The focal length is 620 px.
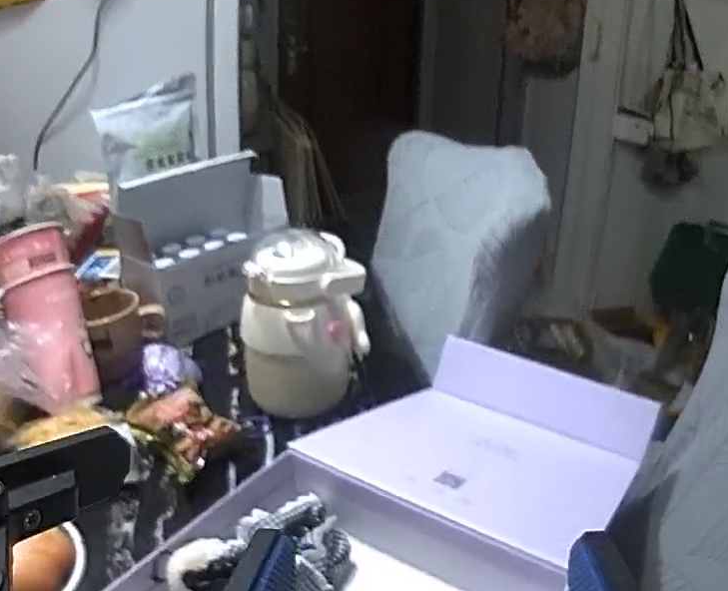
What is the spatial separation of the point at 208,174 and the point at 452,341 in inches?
14.54

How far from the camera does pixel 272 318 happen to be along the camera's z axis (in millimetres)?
521

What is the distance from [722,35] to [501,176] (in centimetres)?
172.1

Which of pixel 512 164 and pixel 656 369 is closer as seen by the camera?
pixel 512 164

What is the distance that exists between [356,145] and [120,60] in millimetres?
3034

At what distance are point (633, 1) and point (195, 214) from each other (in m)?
1.666

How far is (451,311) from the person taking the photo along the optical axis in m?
0.684

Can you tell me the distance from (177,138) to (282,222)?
0.603 feet

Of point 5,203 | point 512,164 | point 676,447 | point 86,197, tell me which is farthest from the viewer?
point 86,197

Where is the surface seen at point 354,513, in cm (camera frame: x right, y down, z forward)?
(-0.9, 15.3, 41.6)

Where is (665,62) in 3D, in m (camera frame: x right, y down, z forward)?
(0.976, -0.818, 1.787)

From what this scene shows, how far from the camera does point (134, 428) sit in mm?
509

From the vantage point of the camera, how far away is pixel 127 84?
0.988m

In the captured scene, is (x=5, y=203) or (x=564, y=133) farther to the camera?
(x=564, y=133)

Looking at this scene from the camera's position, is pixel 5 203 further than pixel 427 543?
Yes

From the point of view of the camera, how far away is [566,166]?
2026 mm

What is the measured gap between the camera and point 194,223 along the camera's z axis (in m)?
0.753

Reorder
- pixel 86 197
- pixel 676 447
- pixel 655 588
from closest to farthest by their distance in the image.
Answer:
pixel 655 588, pixel 676 447, pixel 86 197

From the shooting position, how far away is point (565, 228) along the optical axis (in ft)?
6.813

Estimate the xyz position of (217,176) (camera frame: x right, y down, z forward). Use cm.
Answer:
(-18.6, -15.2, 75.3)

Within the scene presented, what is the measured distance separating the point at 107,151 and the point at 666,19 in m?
1.840

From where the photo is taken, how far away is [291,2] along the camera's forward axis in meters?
3.529

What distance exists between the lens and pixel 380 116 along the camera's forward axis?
3.882 metres
